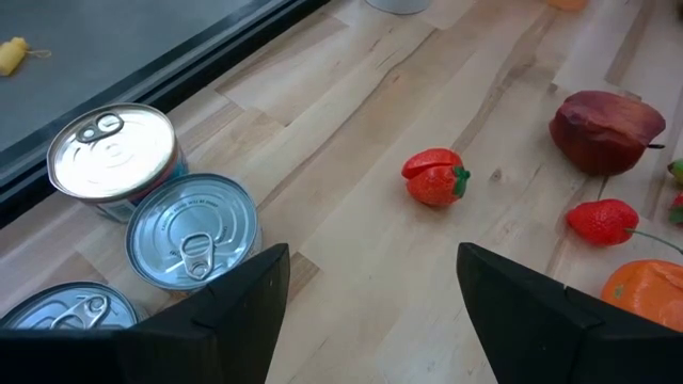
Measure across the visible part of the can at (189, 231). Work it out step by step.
Actual span ≈ 8.4 cm
Edges: (133, 265), (249, 196)
Span in the image = √((249 - 133)² + (265 - 196)²) = 135 px
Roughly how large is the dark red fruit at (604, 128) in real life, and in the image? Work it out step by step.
Actual span ≈ 7.5 cm
Edges: (566, 98), (640, 157)
Span in the image = √((640 - 566)² + (157 - 98)²) = 95 px
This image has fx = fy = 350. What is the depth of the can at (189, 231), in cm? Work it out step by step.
Depth = focal length · actual span / span in the image = 350 · 8.4 / 135 = 21.8 cm
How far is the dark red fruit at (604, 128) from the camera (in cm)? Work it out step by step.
Depth = focal length · actual span / span in the image = 350 · 7.5 / 95 = 27.6 cm
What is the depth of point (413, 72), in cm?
36.9
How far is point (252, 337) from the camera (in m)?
0.075
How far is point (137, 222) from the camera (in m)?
0.230
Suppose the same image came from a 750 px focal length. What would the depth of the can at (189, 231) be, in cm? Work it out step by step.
Depth = focal length · actual span / span in the image = 750 · 8.4 / 135 = 46.7 cm
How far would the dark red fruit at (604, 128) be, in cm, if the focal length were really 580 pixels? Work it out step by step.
Depth = focal length · actual span / span in the image = 580 · 7.5 / 95 = 45.8 cm
